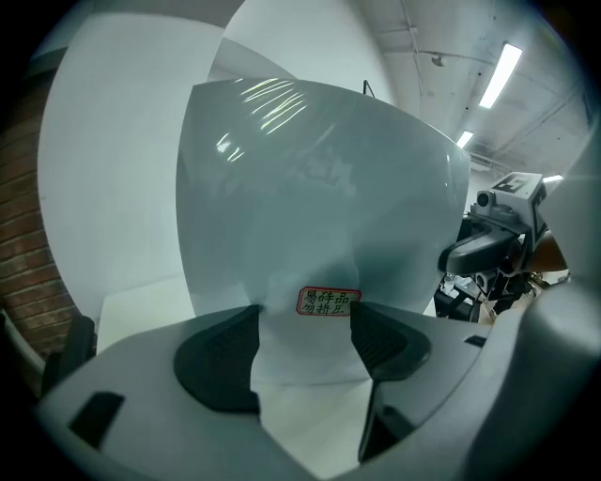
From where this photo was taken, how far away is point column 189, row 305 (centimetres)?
26.2
